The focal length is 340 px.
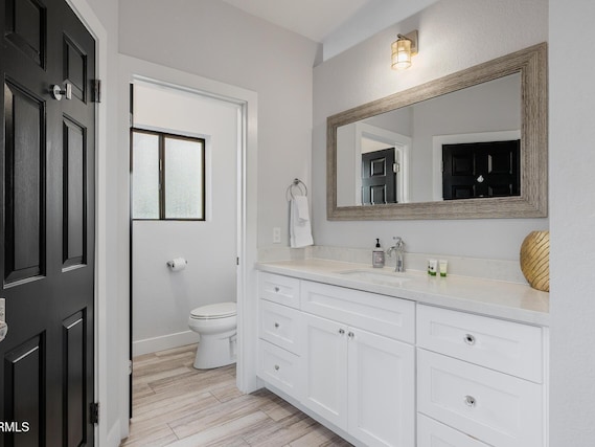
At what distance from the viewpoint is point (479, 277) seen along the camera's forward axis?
1.76 meters

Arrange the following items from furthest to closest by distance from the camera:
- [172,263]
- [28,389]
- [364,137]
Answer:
[172,263] → [364,137] → [28,389]

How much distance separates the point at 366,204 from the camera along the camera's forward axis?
2.34m

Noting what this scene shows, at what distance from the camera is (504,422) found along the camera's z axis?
1.17 meters

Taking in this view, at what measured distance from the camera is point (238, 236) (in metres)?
2.38

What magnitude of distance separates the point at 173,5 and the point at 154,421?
8.20 ft

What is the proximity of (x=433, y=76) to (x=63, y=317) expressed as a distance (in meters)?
2.18

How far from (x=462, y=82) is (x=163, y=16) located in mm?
1759

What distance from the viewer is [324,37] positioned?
106 inches

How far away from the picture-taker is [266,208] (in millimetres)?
2448

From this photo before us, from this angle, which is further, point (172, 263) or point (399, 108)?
point (172, 263)

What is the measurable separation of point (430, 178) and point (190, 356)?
2.46 metres

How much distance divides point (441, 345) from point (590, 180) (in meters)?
0.76

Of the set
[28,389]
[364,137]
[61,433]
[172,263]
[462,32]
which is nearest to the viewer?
[28,389]

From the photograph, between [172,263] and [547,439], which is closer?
[547,439]

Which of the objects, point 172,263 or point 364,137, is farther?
point 172,263

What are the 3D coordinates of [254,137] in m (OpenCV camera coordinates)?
(-0.30, -0.61, 2.38)

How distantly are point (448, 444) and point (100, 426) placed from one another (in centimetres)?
153

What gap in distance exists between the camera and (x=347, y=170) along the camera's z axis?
2480 mm

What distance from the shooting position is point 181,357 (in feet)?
9.69

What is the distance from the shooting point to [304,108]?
2.69 meters

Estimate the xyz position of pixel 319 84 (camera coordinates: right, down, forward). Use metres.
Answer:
(0.17, -1.10, 2.68)

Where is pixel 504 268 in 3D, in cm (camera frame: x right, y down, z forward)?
(100, 22, 166)
